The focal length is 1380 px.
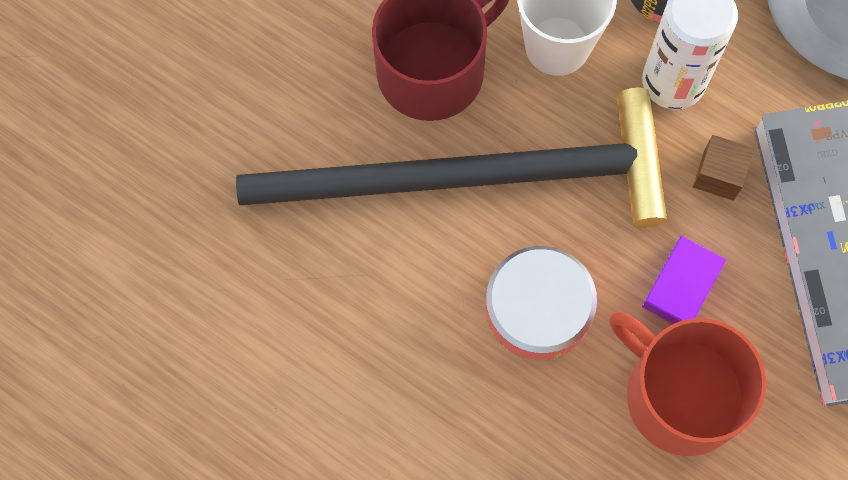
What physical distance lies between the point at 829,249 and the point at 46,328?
0.617 metres

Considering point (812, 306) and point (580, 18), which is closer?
point (812, 306)

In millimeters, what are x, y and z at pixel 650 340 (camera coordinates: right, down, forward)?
(167, 74, 1018)

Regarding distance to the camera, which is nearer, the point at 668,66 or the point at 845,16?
the point at 668,66

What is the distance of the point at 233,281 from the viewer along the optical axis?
1103 millimetres

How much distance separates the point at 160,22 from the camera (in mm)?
1167

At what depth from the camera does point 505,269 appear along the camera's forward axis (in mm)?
1067

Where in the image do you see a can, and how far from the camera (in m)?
(687,50), 1.026 m

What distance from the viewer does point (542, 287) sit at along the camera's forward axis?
1062 millimetres

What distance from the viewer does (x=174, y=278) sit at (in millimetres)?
1105

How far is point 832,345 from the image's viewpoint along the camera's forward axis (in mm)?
1053

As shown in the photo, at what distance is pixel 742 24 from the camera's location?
116.0cm

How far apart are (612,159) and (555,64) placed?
0.091 metres

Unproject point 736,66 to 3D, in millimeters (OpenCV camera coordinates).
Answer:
(260, -144, 1150)

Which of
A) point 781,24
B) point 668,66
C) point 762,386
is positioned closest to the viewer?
point 762,386

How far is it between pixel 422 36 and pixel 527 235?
0.192 meters

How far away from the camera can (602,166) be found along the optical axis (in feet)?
3.617

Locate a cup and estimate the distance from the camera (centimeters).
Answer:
(563,26), 115.7 centimeters

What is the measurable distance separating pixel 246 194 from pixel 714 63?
0.379 metres
